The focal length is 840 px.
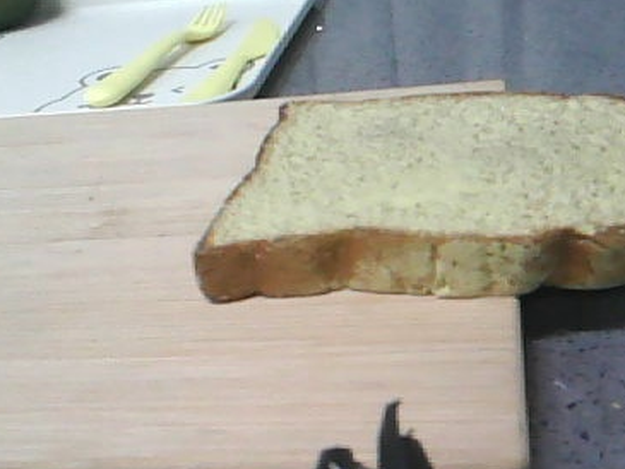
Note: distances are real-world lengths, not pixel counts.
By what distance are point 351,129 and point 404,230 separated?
0.282 ft

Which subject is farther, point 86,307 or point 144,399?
point 86,307

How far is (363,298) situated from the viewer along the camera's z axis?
243mm

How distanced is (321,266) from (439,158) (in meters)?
0.06

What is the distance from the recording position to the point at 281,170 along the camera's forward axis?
0.949ft

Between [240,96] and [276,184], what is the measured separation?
0.505 feet

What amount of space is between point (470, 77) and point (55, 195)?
21.9cm

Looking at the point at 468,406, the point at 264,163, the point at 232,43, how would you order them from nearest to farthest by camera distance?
the point at 468,406
the point at 264,163
the point at 232,43

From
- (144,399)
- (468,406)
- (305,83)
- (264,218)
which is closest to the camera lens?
(468,406)

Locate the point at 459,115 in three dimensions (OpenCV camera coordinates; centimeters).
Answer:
(5.4, -4.3, 30.9)

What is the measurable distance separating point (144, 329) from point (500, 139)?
0.13 m

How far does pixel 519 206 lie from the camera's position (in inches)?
9.47

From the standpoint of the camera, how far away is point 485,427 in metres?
0.19

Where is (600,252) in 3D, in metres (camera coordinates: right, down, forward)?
(0.078, 0.005, 0.224)

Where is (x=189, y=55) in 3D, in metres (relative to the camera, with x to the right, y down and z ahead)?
(-0.074, -0.108, 0.525)

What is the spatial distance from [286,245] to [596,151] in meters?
0.10

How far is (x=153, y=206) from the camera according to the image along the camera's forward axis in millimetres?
315

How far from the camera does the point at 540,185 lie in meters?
0.25

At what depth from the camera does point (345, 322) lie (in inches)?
9.19

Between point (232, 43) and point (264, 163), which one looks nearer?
point (264, 163)

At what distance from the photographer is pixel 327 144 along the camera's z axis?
1.000 feet

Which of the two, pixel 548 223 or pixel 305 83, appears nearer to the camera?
pixel 548 223

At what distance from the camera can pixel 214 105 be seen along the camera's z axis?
400 millimetres
